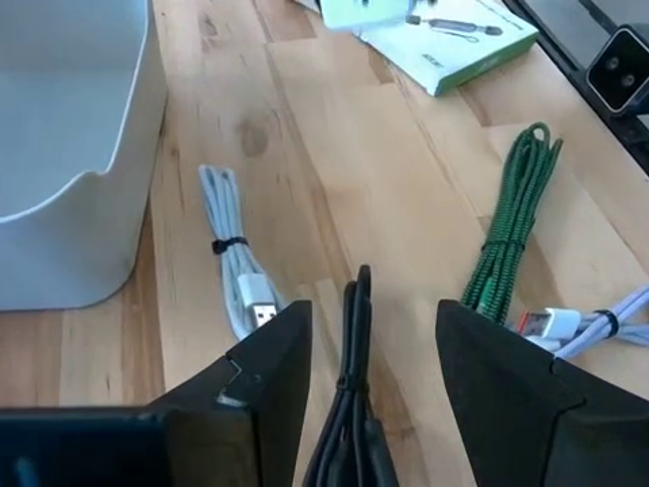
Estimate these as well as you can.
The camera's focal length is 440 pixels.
Between pixel <66, 326> and pixel <565, 204>, which is further from where the shot was taken? Answer: pixel <565, 204>
Say the depth of pixel <294, 222>. No need to be exact. Answer: 25 cm
Guess how far pixel <437, 118> is from the lens. No need to be exact. Answer: 31 cm
Please tell me the depth of pixel <482, 390> as seen from the camera. No need to be exact. Answer: 8 cm
Range to pixel <307, 375>? No need to be exact. Answer: 10 cm
How far back from the lens is pixel <371, 365>? No need to be exact. Answer: 21 cm
Kindly provide the distance between pixel <437, 118> and pixel <482, 390>. No need to be exact. Answer: 26 cm
